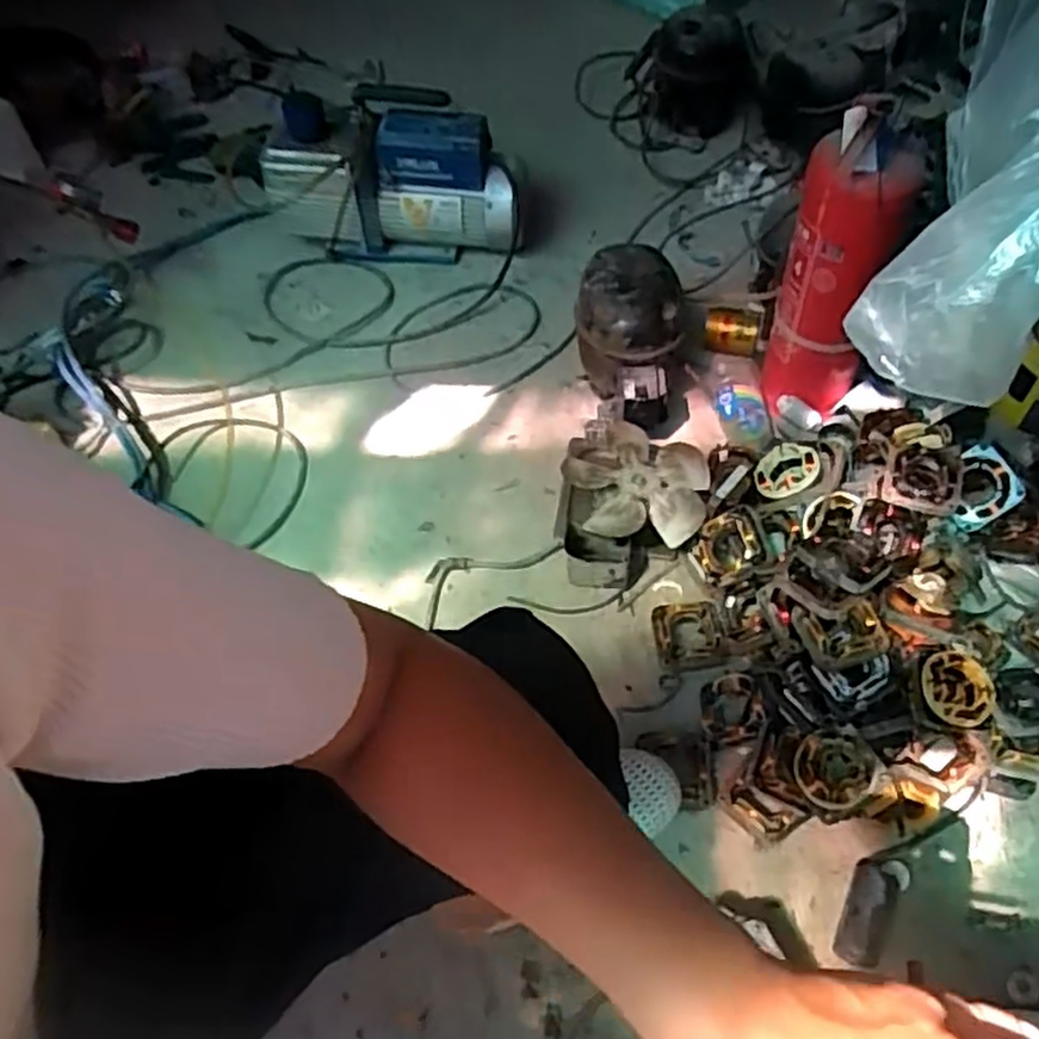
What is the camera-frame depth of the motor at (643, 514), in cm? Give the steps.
Opposite edges: (619, 419), (620, 592)
True span across the view ≈ 22.0 cm
Apparent span = √((620 − 619)² + (592 − 419)²) = 173 px
Focal length ≈ 830 px
Distance from the camera = focal length × true span / apparent span = 830 × 22.0 / 173 = 105.5 cm
